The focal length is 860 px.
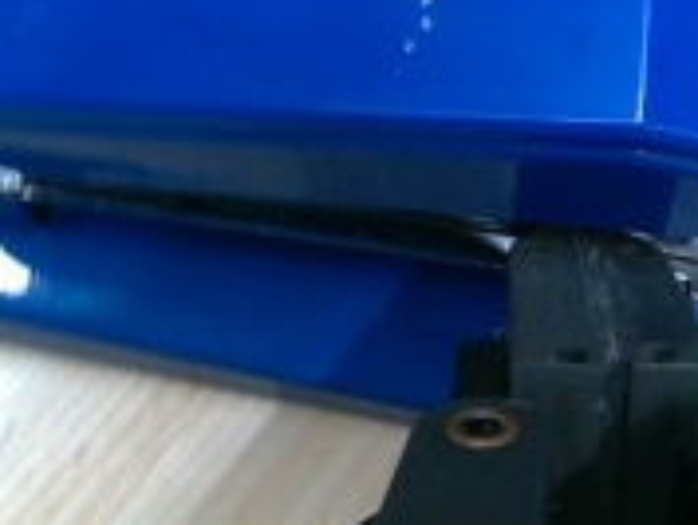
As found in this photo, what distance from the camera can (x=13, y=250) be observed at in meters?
0.121

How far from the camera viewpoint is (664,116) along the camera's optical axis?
7.9 cm

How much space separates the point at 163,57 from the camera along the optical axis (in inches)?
4.07

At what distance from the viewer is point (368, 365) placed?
105 millimetres

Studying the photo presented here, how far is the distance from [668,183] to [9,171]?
0.269 ft

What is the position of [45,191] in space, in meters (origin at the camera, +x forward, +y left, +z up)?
(0.120, 0.038, 0.009)

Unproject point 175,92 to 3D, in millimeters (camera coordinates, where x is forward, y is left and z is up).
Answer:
(103, 19, 19)

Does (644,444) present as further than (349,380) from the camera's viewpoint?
No

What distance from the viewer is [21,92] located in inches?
4.12

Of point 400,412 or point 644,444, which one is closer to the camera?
point 644,444

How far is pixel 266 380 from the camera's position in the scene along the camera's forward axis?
0.386 feet

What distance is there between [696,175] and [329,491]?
66 millimetres

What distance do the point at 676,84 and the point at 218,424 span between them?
0.244 feet

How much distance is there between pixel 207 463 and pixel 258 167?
0.133ft

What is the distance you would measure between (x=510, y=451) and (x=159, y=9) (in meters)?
0.058

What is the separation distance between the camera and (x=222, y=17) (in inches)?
3.93

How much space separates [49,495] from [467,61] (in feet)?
0.247

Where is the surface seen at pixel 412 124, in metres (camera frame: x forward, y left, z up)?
(0.097, -0.007, 0.015)

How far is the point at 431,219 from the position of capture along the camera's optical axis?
0.100 meters

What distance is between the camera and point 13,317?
0.119 metres

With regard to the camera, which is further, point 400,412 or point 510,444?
point 400,412
